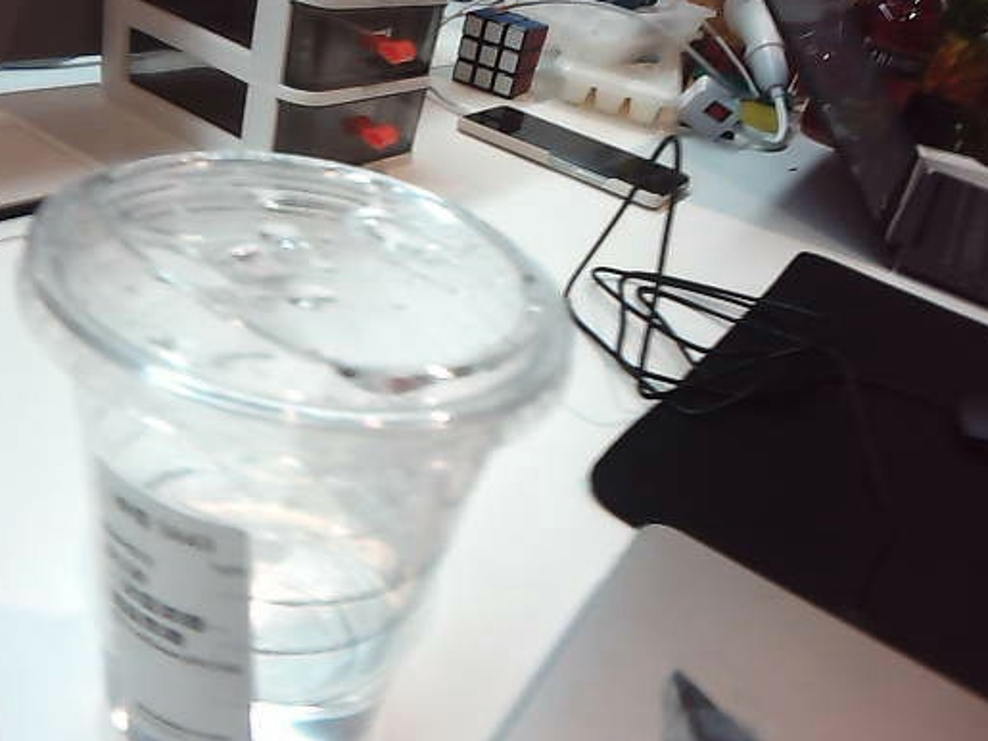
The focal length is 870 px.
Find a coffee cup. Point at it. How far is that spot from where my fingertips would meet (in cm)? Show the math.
Where the fingertips would meet: at (316, 710), depth ~ 9.5 cm
Coffee cup: at (275, 477), depth ~ 12.6 cm
Forward = object depth - fingertip depth = 12.6 - 9.5 = 3.1 cm
Right of the fingertips ~ -0.9 cm
Down from the fingertips ~ -2.1 cm
Straight-line distance = sqrt(forward**2 + right**2 + down**2) = sqrt(3.1**2 + (-0.9)**2 + (-2.1)**2) = 3.9 cm
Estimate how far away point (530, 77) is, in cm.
78.3
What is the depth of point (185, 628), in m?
0.152
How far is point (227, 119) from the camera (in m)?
0.500
